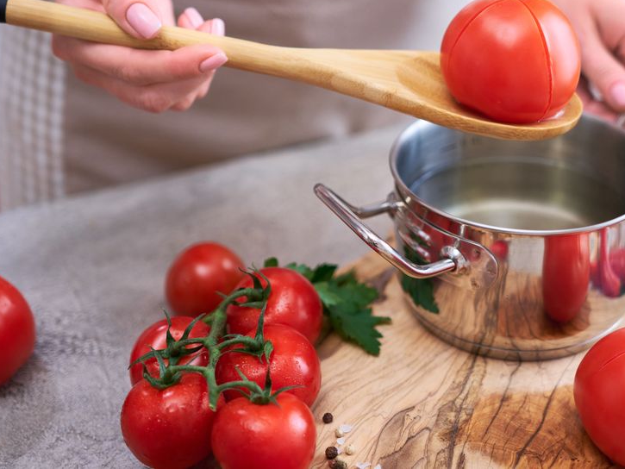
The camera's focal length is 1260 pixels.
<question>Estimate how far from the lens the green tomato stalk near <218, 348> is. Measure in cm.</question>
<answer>63.2 cm</answer>
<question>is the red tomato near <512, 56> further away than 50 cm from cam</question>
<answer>yep</answer>
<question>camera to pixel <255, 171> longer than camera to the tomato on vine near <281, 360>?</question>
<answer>yep</answer>
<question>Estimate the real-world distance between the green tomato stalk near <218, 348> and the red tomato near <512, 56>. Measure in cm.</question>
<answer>21.4 cm</answer>
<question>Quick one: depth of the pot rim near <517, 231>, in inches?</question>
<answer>25.5 in</answer>
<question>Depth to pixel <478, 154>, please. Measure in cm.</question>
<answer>80.1 cm</answer>
